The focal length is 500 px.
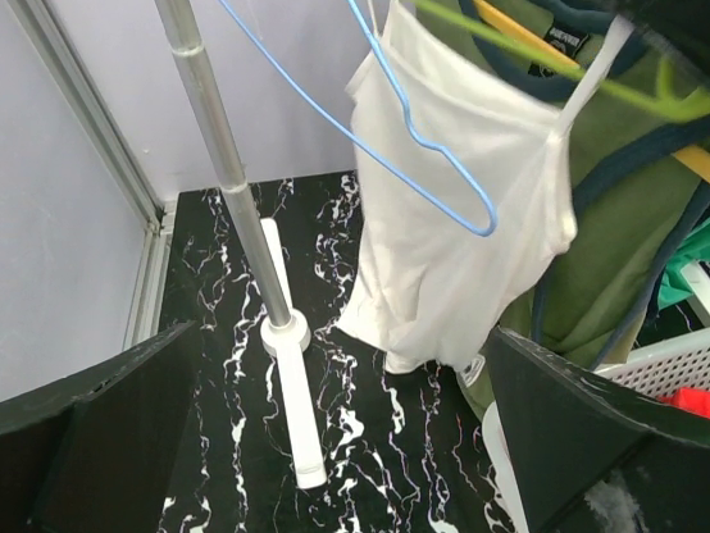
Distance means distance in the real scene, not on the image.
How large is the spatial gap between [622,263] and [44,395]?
0.355 meters

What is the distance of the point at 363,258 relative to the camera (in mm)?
573

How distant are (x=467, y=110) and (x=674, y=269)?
417 mm

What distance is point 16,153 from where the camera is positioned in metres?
0.503

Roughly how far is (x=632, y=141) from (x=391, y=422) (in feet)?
1.227

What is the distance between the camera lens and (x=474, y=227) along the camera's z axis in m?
0.383

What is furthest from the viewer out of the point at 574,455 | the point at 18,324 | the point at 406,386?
the point at 406,386

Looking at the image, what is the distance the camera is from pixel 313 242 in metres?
0.711

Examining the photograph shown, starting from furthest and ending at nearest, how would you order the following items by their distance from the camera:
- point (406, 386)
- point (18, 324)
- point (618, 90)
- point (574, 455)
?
1. point (406, 386)
2. point (18, 324)
3. point (618, 90)
4. point (574, 455)

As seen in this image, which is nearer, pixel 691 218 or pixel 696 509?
pixel 696 509

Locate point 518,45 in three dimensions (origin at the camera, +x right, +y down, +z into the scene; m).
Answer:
(0.118, -0.160, 0.362)

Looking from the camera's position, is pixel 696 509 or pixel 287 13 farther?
pixel 287 13

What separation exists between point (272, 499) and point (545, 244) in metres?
0.370

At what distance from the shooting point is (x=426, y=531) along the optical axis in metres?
0.475

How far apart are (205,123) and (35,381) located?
1.071 feet

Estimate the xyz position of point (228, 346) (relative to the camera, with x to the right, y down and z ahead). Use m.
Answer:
(-0.157, 0.100, 0.618)

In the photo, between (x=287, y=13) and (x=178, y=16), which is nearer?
(x=178, y=16)

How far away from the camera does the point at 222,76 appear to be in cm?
64.9

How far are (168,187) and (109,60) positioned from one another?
0.715 feet

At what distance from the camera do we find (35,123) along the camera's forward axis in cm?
54.0

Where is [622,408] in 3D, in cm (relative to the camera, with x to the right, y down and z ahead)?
(4.6, 2.4, 8.6)

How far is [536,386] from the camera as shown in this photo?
4.45 inches

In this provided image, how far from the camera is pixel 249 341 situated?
62.0cm
